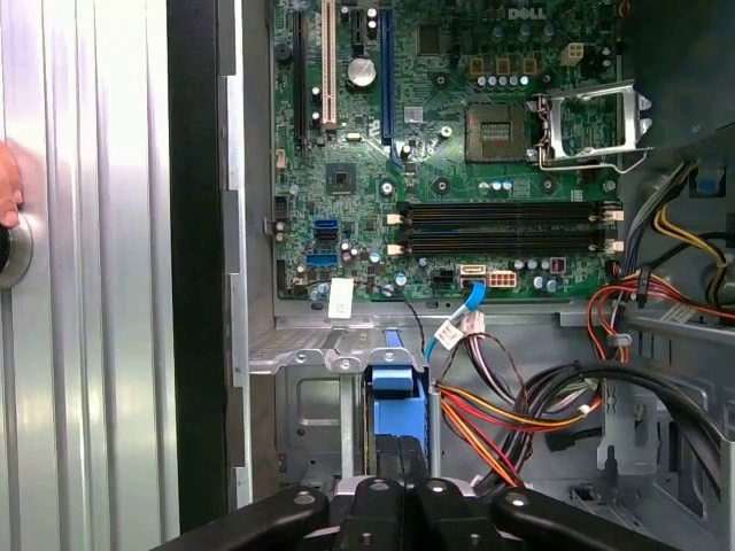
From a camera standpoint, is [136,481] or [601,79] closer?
[601,79]

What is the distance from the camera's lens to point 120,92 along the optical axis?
13.43 inches

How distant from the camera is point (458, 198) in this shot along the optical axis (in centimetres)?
32.0

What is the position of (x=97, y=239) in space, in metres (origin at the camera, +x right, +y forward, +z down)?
(-0.208, 0.346, -0.032)

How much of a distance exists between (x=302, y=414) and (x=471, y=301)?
0.513 feet

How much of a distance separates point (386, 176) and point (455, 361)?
14.2cm

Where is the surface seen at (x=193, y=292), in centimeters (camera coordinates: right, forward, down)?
(-6.5, 16.9, 0.4)

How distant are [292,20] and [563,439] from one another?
36.1 cm

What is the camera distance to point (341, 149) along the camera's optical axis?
32.0 cm

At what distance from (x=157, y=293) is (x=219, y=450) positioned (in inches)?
8.33

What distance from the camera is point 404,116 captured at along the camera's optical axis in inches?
12.53

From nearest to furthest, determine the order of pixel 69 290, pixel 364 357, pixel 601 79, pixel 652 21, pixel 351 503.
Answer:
pixel 351 503, pixel 364 357, pixel 652 21, pixel 601 79, pixel 69 290

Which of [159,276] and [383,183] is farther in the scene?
[159,276]

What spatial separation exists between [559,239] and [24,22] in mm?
427

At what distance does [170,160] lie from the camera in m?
0.17

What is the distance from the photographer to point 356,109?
12.54 inches

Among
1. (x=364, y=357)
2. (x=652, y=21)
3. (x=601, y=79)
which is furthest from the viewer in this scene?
(x=601, y=79)

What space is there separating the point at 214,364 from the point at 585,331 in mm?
270

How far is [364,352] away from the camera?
0.643 ft

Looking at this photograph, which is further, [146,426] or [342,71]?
[146,426]

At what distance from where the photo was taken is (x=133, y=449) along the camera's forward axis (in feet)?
1.15

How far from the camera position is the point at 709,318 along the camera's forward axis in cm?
29.0

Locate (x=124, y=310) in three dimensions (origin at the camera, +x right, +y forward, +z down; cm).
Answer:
(-18.7, 34.7, 2.2)
